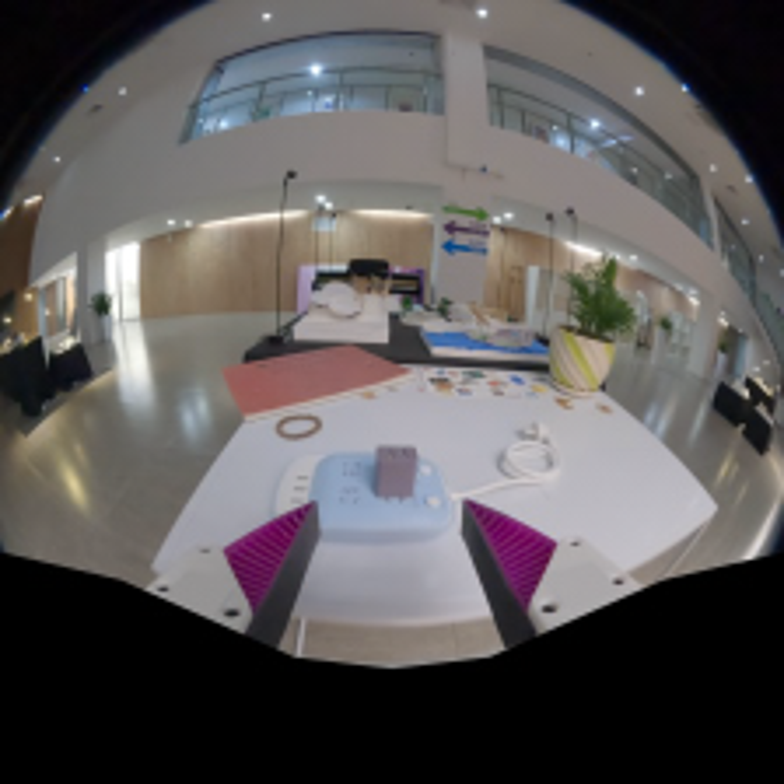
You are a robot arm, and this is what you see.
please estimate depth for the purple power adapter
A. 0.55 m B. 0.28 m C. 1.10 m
B
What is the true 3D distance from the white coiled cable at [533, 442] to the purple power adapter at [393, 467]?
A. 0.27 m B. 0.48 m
A
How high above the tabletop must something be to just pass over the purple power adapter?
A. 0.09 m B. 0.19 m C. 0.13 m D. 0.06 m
A
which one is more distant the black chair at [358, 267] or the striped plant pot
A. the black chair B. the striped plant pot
A
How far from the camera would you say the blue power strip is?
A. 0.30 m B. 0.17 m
A
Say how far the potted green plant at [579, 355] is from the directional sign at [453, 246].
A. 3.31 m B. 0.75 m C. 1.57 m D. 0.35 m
A
